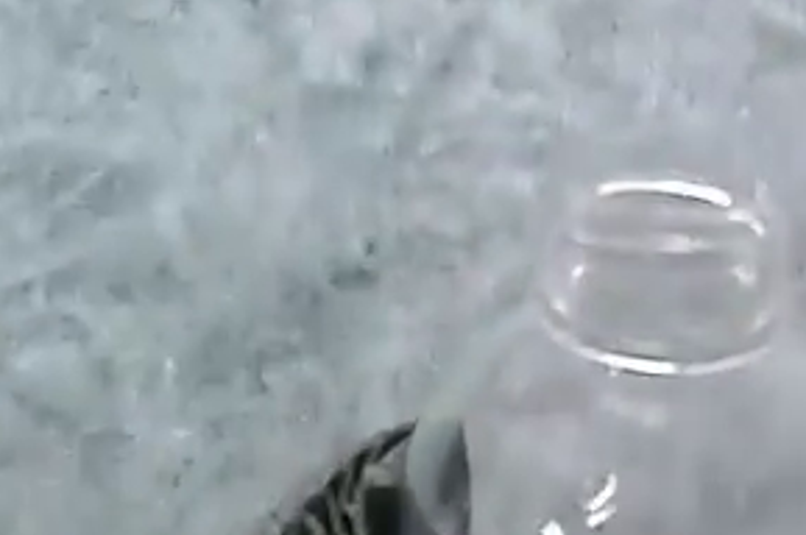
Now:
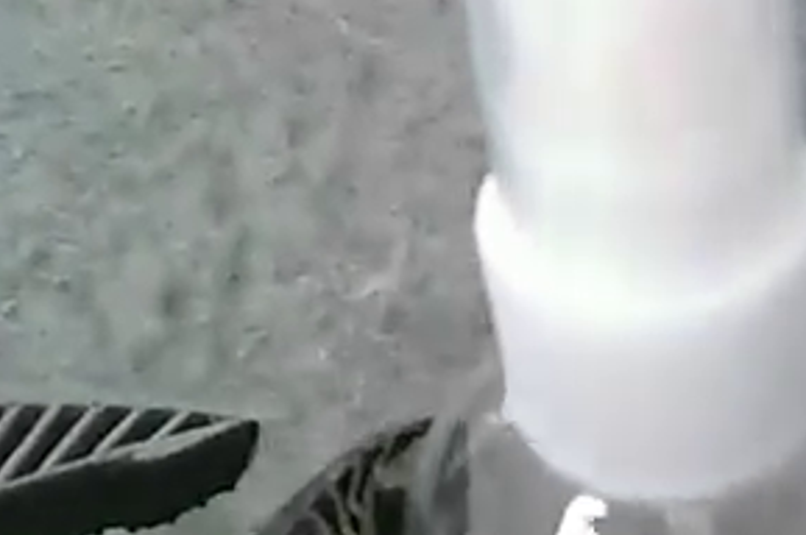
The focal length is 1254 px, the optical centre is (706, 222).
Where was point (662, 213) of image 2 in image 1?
moved
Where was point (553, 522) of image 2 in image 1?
moved
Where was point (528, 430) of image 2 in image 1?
moved
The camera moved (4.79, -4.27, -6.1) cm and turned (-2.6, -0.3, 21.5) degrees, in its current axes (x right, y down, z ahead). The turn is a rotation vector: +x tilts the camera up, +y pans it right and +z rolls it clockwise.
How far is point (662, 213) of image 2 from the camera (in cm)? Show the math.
Match in image 1: it moved, so can't triangulate
Depth: about 8.8 cm
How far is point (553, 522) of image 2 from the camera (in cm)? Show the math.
Match in image 1: it moved, so can't triangulate
Depth: about 10.3 cm
